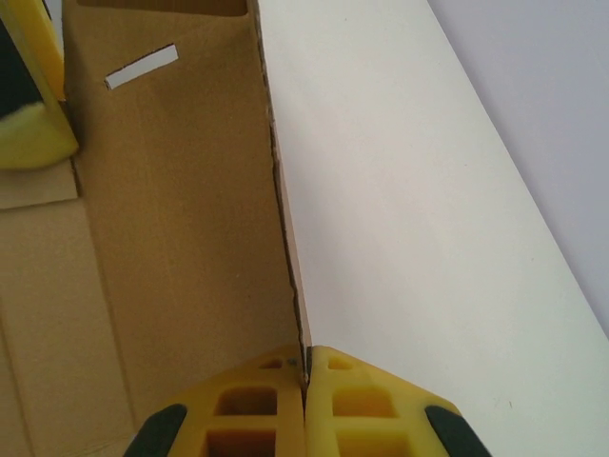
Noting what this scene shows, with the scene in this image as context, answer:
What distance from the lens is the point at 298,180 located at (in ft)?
0.905

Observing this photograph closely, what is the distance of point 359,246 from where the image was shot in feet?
0.950

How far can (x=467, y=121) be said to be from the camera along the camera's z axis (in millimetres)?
443

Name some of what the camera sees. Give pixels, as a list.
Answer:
- paper box (181, 219)

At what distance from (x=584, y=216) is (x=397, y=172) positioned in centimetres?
27.9

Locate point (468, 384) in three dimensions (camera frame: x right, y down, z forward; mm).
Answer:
(136, 131, 310)

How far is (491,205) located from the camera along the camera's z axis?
416mm

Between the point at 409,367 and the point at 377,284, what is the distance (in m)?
0.067

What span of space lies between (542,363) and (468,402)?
13.4cm

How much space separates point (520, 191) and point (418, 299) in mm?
257

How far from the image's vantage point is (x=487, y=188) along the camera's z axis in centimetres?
42.1

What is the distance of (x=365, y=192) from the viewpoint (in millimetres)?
311

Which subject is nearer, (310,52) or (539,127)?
(310,52)

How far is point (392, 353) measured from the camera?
27.6 centimetres

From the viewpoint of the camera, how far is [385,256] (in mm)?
302

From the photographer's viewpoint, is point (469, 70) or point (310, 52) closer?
point (310, 52)

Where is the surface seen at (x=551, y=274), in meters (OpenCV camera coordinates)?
(0.295, 0.056, 0.443)

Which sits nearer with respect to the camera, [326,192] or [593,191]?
[326,192]
